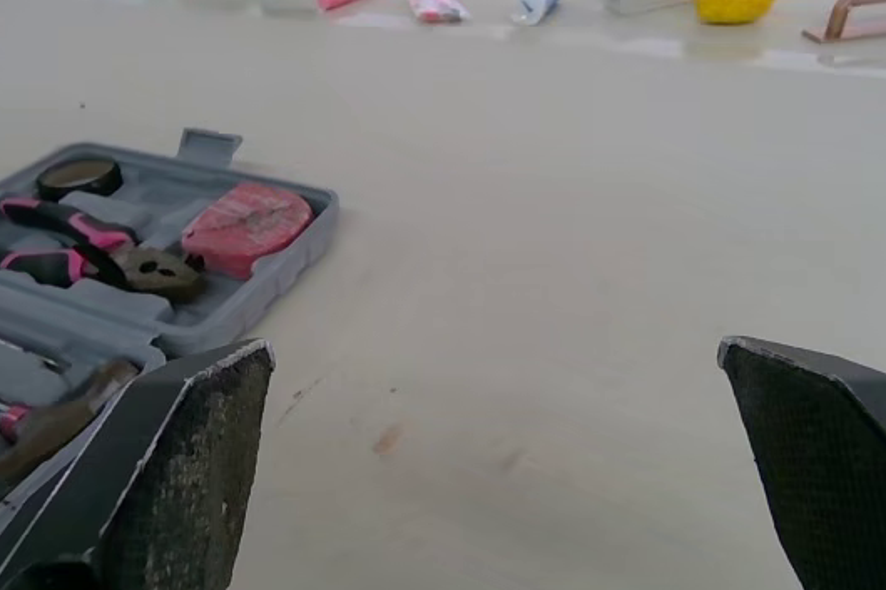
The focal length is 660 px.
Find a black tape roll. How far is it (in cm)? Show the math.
Pixel: (96, 174)
Edges: (38, 182), (121, 174)
Size in pixels = sqrt((121 - 38)**2 + (182 - 174)**2) = 83 px
True size ~ 4.4 cm
Depth = focal length * true size / size in pixels = 660 * 4.4 / 83 = 35.0 cm
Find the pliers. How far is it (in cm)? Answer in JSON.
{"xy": [107, 254], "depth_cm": 30.2}
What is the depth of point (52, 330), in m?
0.267
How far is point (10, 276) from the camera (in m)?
0.294
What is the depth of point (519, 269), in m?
0.304
